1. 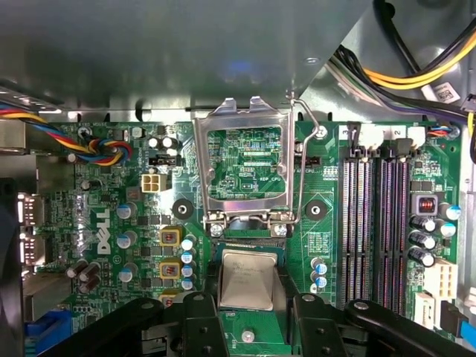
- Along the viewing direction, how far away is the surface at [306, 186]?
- About 6 in.
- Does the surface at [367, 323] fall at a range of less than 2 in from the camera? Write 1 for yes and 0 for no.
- 0
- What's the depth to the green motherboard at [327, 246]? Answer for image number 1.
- About 7 in.
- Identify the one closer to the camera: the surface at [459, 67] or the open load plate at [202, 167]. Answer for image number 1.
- The open load plate at [202, 167].
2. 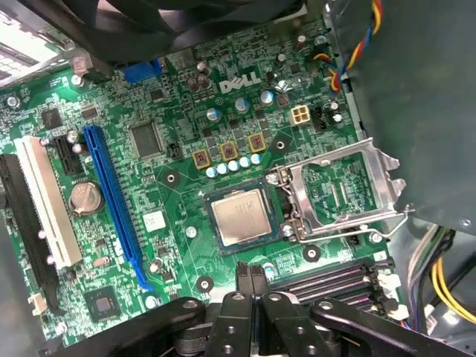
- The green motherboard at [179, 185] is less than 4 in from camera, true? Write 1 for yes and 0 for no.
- 0
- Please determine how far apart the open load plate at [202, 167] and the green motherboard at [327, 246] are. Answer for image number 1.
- About 3 in.
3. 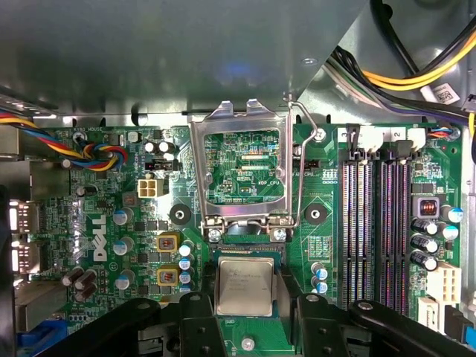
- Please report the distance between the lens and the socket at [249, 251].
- About 6 in.
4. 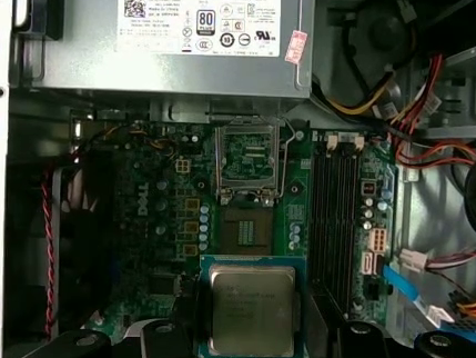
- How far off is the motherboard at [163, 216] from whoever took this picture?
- About 14 in.
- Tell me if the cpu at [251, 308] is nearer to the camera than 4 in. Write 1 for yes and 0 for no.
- 0
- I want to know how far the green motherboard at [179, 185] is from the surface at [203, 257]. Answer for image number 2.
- About 2 in.
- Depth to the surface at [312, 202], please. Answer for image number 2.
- About 8 in.
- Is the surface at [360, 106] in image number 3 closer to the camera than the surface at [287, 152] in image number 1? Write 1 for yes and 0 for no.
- 0
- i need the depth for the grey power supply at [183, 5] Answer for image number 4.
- About 8 in.
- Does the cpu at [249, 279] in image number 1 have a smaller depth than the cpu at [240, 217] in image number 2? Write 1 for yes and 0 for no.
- 1
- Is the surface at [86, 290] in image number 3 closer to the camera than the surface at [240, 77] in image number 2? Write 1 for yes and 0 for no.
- 1
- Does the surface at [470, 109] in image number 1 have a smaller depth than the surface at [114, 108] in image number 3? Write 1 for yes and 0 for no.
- 1
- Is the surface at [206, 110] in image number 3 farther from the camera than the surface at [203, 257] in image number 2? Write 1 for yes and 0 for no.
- 0
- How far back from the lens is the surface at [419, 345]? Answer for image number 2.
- About 3 in.
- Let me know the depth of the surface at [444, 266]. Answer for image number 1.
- About 6 in.
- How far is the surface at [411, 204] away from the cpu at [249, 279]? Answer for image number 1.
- About 4 in.
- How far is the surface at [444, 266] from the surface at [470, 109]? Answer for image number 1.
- About 3 in.
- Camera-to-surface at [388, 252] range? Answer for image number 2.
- About 8 in.
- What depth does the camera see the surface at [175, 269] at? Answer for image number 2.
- About 8 in.
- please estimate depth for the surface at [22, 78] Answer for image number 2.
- About 7 in.
